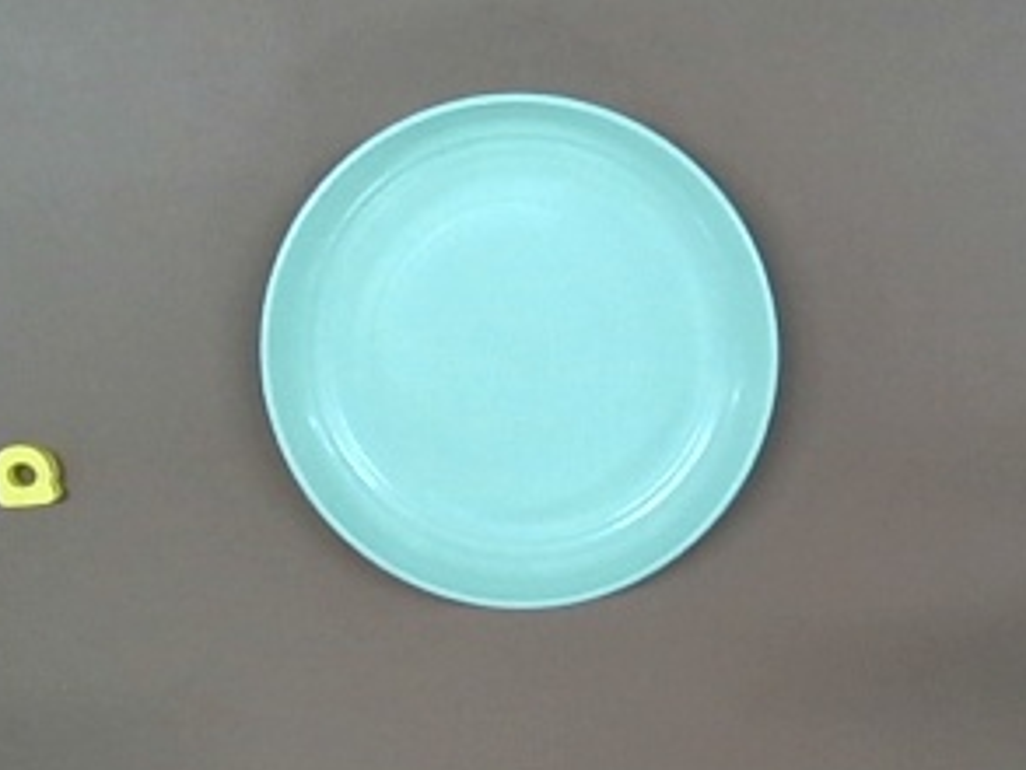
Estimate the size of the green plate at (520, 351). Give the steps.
Physical span ≈ 19.9 cm
Opposite edges: (260, 351), (779, 351)
Span in pixels = 779 - 260 = 519 px
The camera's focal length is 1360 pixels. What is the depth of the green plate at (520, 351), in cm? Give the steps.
Distance = focal length * physical span / span in pixels = 1360 * 19.9 / 519 = 52.1 cm
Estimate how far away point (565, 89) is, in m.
0.523
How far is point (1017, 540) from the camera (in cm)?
56.3
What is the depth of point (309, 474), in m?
0.531
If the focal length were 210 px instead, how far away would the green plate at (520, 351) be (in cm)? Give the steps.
Distance = focal length * physical span / span in pixels = 210 * 19.9 / 519 = 8.1 cm
